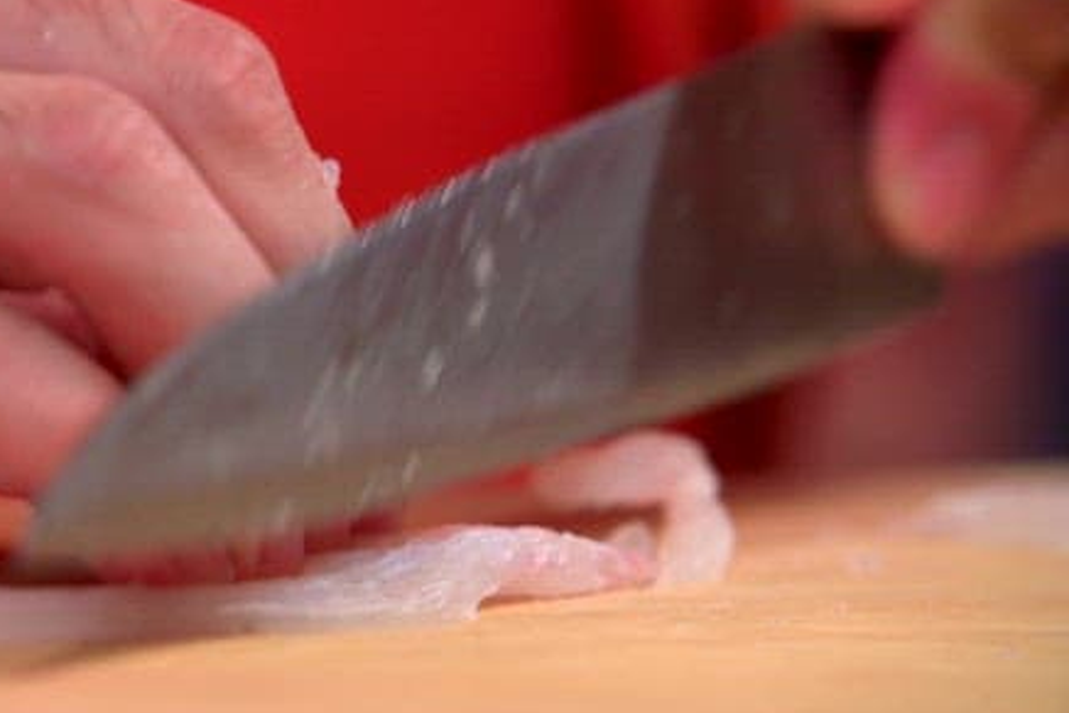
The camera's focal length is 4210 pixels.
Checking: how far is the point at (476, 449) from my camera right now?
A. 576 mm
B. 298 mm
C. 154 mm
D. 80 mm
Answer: A
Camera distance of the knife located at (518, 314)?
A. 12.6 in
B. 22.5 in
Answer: B
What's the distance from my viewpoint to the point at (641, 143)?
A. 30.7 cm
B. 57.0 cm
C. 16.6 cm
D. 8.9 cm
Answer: B
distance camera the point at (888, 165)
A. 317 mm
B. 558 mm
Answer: B
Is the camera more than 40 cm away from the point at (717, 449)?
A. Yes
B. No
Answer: A
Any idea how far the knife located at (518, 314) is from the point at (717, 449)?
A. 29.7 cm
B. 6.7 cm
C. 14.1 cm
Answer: C
